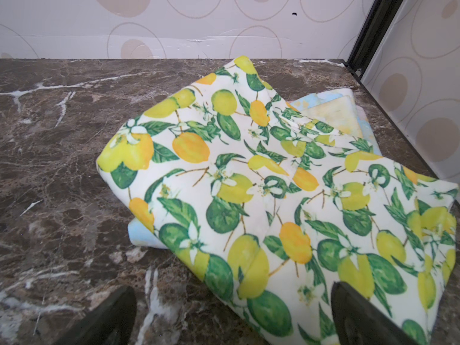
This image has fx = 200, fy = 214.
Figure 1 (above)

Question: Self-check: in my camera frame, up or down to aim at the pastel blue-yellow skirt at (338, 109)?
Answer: Up.

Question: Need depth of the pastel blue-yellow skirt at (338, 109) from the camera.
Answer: 220 mm.

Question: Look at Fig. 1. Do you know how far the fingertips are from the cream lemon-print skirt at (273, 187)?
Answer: 69 mm.

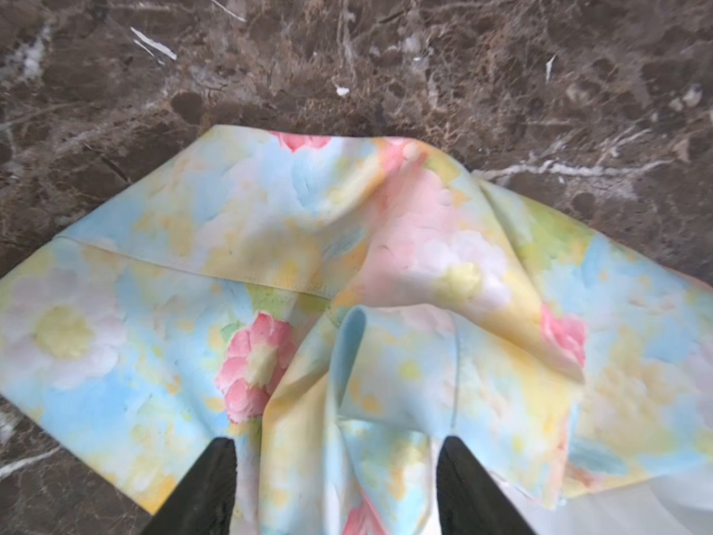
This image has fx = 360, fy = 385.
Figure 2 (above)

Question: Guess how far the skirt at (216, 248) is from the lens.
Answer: 171 mm.

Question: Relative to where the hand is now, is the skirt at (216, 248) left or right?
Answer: Left.

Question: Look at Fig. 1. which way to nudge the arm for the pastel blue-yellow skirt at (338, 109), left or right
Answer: Right.

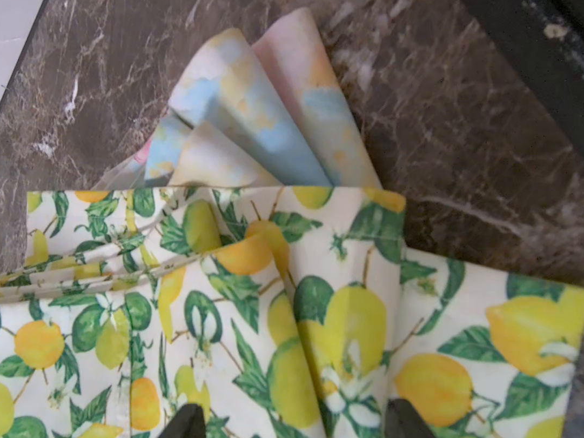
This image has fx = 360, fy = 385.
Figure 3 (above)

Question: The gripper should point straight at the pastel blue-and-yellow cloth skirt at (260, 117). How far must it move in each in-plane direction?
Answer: Left: 11 mm / up: 58 mm.

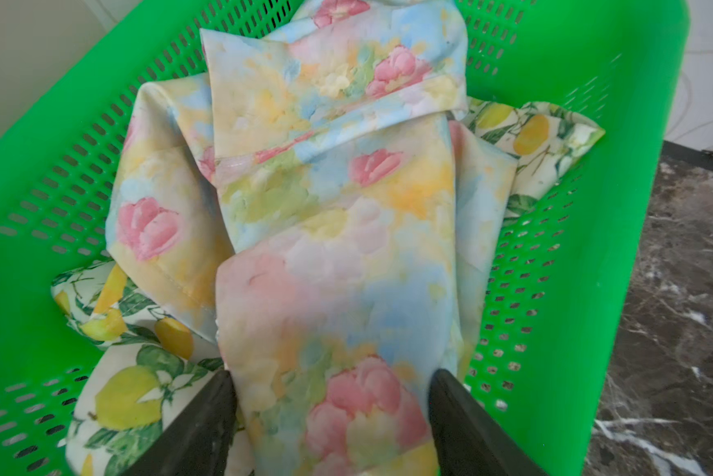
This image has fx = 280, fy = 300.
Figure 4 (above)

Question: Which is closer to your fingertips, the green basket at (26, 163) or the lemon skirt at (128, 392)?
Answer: The lemon skirt.

